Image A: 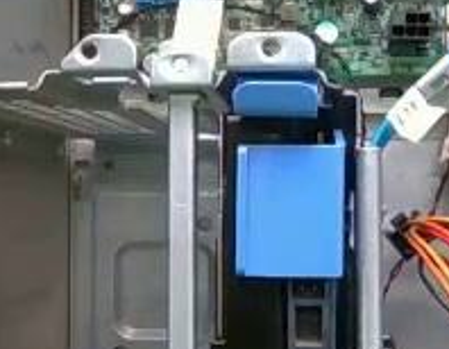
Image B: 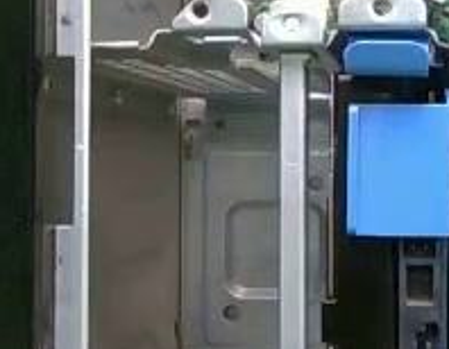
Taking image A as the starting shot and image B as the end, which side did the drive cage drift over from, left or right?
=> Left.
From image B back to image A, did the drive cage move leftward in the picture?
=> Yes.
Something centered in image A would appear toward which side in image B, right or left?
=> Right.
